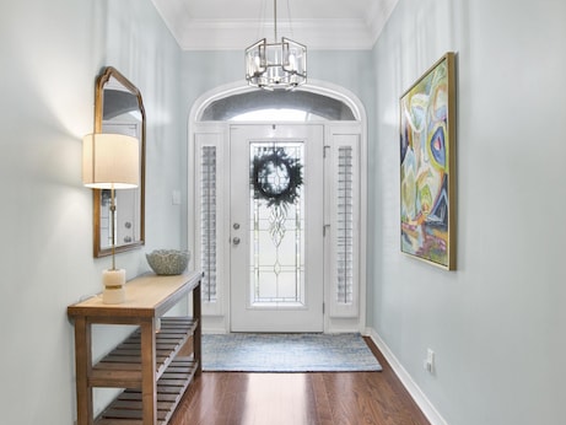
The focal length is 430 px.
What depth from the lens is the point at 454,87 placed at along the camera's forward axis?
2091 millimetres

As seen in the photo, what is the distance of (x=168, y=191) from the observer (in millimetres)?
3613

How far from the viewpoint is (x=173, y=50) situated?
147 inches

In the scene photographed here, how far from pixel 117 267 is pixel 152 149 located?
3.49 ft

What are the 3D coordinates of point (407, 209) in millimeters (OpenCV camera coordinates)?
(804, -18, 2820)

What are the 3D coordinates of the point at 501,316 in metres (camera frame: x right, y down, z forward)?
(0.84, 0.40, 1.66)

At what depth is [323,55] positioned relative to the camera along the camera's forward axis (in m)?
4.05

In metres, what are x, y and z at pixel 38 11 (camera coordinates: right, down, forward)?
(-0.97, -0.79, 1.70)

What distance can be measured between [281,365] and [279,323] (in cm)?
84

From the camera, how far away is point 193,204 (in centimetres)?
400

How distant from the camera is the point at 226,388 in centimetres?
281

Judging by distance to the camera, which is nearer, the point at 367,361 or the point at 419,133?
the point at 419,133

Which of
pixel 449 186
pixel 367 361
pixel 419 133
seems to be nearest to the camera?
pixel 449 186

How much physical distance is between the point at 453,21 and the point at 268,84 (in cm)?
112

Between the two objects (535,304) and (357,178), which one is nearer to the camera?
(535,304)

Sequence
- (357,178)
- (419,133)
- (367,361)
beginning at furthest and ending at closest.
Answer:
1. (357,178)
2. (367,361)
3. (419,133)

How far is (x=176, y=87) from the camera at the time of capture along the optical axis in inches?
151

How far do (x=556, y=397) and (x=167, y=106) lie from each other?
3.21 m

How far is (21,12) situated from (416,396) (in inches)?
109

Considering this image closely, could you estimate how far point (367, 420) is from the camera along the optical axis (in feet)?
7.82

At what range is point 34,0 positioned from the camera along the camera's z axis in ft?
5.50

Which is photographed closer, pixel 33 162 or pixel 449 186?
pixel 33 162

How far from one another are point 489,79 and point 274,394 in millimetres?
2137
